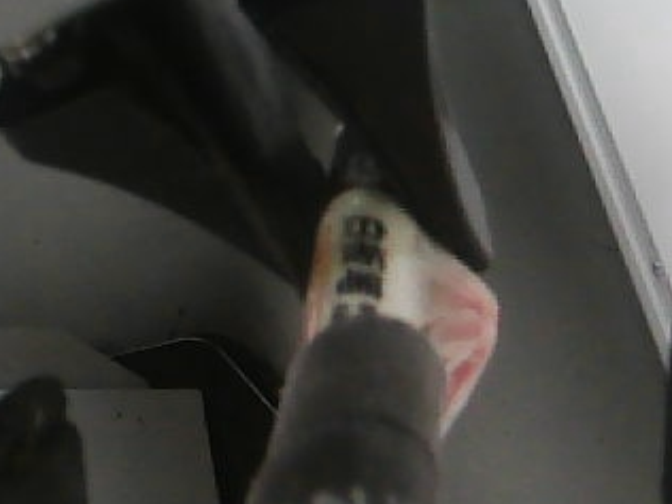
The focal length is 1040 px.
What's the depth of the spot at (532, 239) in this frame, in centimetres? 119.3 centimetres
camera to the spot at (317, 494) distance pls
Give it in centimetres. 9.8 centimetres
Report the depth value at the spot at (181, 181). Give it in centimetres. 16.2 centimetres
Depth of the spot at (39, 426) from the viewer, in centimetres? 10.2 centimetres
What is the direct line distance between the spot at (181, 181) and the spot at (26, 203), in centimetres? 114.3 centimetres
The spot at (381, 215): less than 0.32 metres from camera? yes
